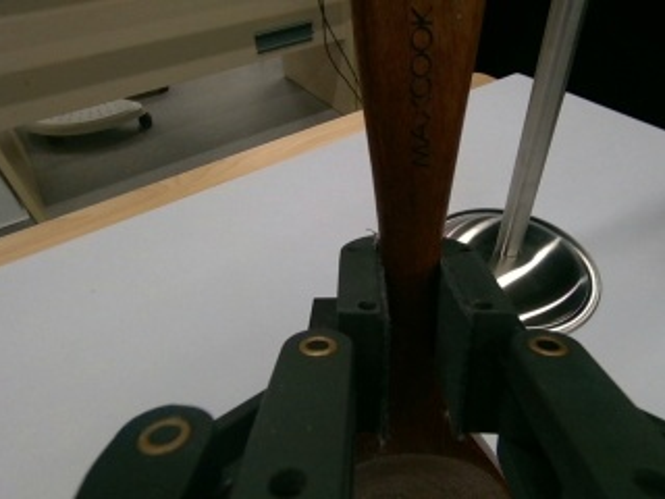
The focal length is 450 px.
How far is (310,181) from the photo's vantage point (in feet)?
1.496

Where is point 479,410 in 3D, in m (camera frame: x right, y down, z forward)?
(0.027, 0.029, 0.080)

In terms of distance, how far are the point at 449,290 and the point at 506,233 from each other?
28.1cm

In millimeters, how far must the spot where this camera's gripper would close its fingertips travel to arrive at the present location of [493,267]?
254

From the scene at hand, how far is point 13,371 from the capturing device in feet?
1.030

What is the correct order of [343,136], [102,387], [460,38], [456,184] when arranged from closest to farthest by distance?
[460,38], [102,387], [456,184], [343,136]

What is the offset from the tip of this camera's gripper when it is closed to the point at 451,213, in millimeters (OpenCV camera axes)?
(94, -40, 299)

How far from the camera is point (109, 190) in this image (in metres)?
1.501

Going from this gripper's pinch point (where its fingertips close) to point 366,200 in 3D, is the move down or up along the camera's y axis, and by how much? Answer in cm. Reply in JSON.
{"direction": "up", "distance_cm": 5.3}

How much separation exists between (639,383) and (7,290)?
0.467 m

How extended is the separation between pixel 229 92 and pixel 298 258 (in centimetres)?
183.0

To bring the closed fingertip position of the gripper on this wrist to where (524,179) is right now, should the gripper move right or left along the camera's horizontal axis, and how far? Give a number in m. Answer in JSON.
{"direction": "right", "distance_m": 0.119}

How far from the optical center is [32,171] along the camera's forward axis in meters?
1.565

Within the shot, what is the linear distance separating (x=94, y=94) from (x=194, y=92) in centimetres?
81.0

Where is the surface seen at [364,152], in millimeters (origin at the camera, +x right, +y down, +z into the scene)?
(36, -106, 494)

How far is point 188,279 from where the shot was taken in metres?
0.367

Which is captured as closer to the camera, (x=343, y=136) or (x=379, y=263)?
(x=379, y=263)

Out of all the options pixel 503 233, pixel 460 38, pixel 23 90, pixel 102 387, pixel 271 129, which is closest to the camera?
pixel 460 38

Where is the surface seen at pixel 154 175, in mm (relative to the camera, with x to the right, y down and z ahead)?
(-601, -251, 1557)

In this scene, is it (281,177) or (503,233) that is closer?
(503,233)

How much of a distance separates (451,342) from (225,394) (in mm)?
237

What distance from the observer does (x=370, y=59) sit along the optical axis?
2.86 inches

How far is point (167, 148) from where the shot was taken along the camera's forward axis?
168.4 cm

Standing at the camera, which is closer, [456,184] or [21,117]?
[456,184]

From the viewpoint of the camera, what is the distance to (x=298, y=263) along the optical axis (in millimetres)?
372

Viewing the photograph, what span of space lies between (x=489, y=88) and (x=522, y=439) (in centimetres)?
61.9

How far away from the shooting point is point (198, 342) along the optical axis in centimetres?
32.2
